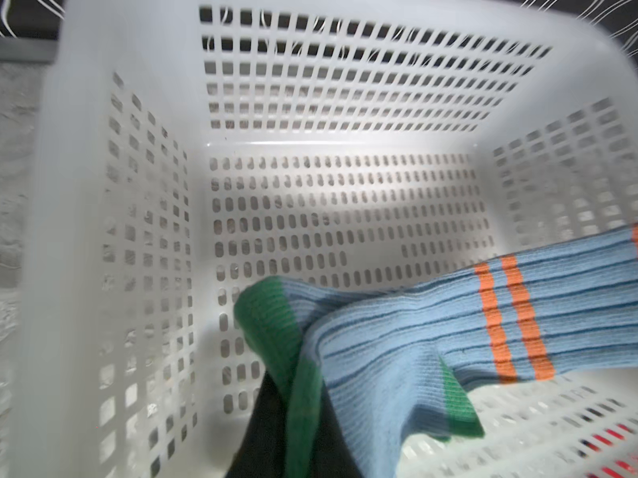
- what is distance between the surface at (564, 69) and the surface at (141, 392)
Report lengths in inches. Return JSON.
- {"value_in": 13.4}
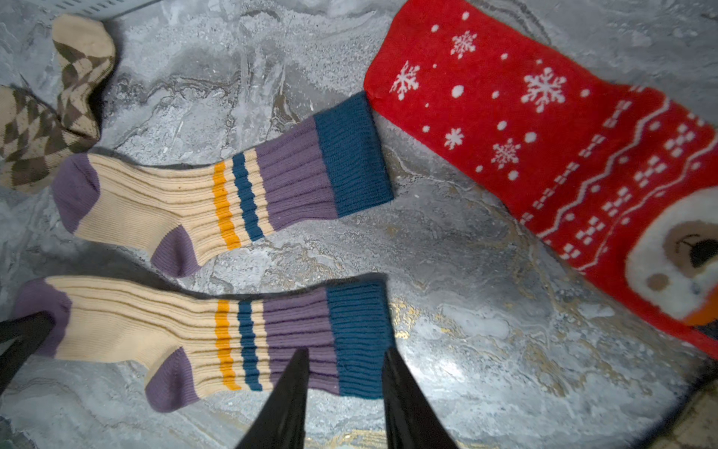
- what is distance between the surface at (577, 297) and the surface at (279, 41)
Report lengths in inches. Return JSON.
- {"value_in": 10.5}
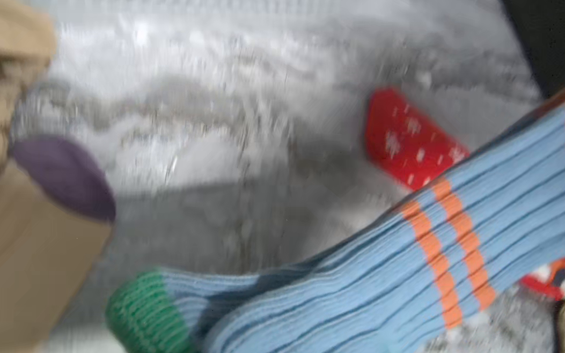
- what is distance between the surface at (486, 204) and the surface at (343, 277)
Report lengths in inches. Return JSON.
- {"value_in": 3.6}
